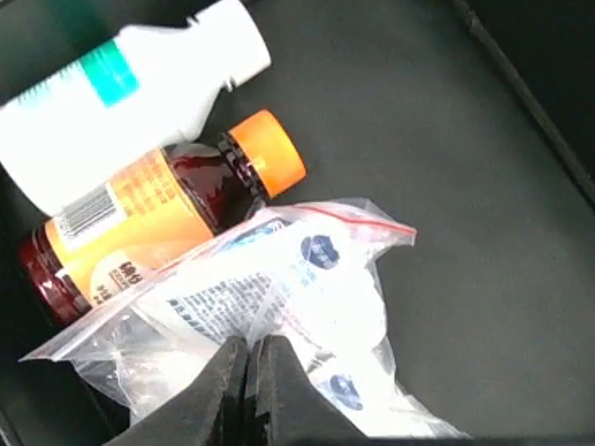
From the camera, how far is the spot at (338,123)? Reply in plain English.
Seen from the camera, the spot at (338,123) lies at a depth of 25.9 centimetres.
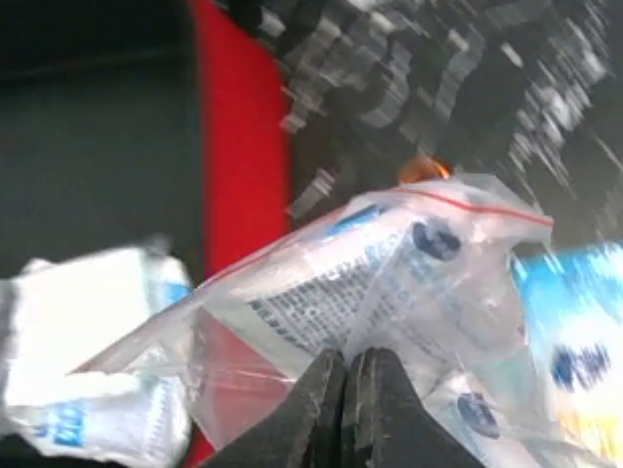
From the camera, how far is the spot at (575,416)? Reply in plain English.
Seen from the camera, the spot at (575,416) lies at a depth of 31.4 centimetres.
